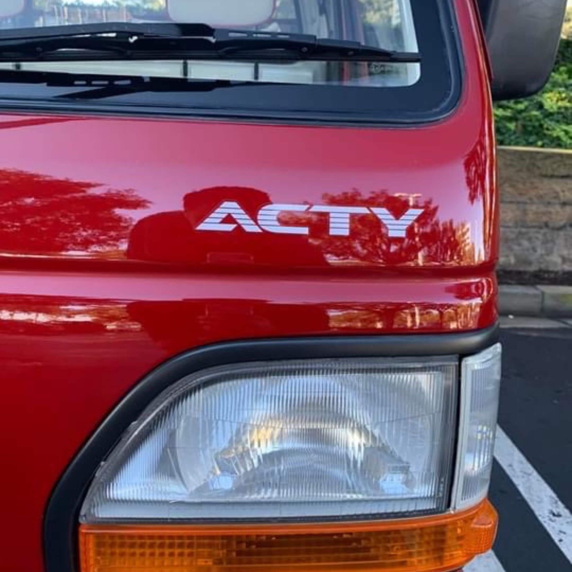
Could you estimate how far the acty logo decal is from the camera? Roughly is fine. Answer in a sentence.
That's 944mm.
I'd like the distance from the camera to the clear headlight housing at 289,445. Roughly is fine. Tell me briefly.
Looks like 973mm.
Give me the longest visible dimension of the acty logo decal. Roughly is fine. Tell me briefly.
Looks like 162mm.
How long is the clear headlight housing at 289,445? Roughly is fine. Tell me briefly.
Somewhere around 314mm.
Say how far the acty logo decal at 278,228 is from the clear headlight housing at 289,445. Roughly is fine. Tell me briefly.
approx 173mm
